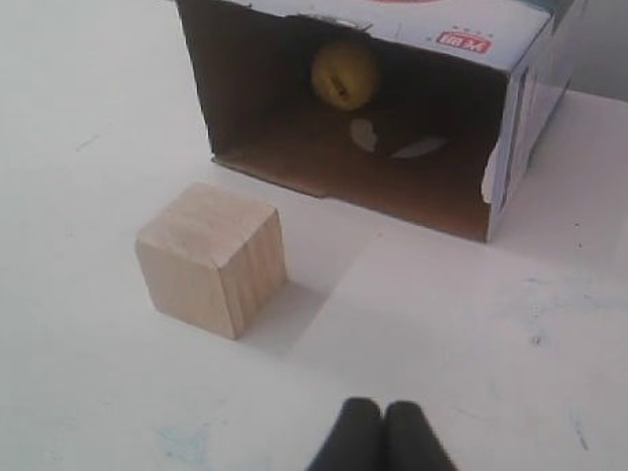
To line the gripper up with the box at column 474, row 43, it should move 6 cm to the right and 5 cm up.
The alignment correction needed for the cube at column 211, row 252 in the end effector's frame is 9 cm to the left and 5 cm down.
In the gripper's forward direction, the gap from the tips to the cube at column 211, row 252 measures 26 cm.
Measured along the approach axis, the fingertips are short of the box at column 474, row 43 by 33 cm.
